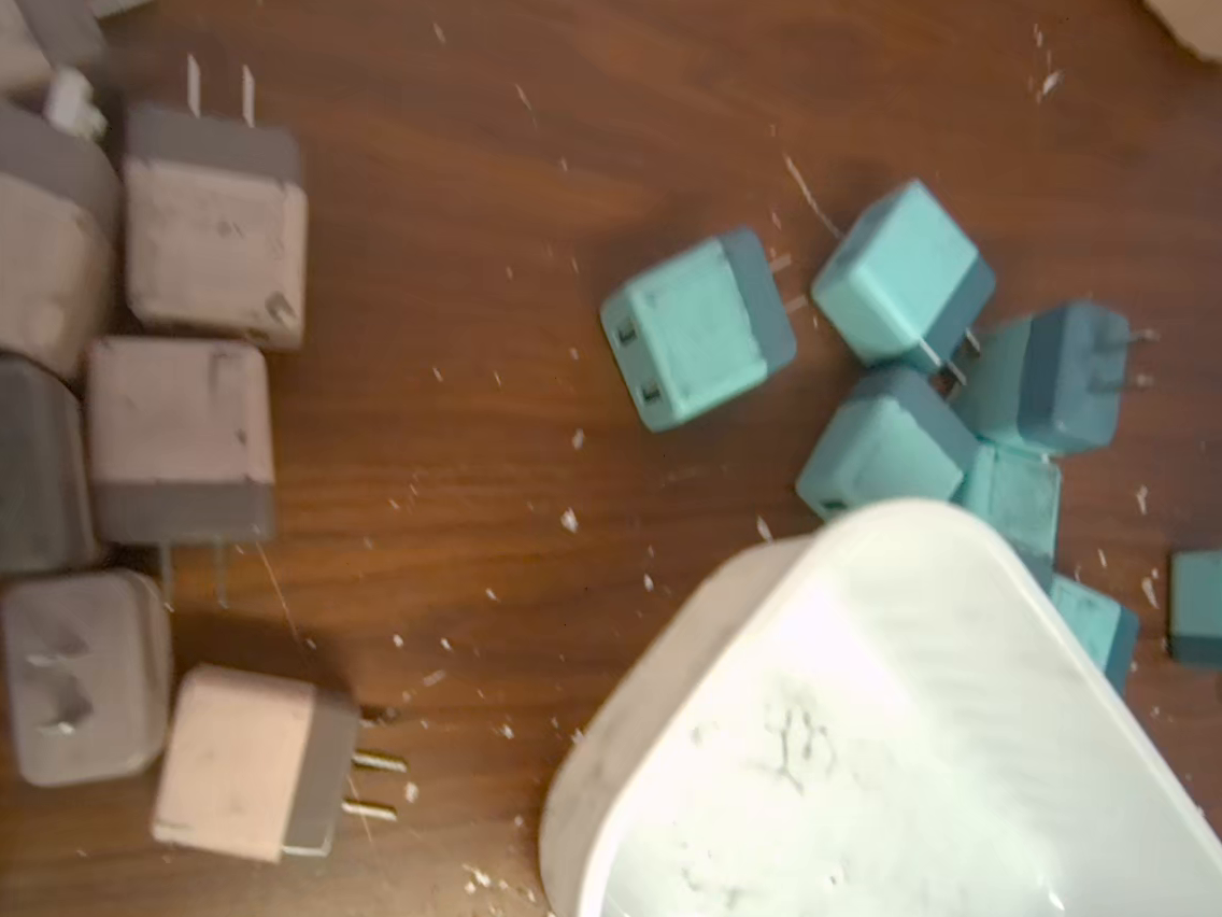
<question>What does the plug @ column 695, row 323 measure across?</question>
<answer>Around 50 millimetres</answer>
<question>Need depth of the plug @ column 695, row 323 from the camera.</question>
<answer>Around 208 millimetres</answer>
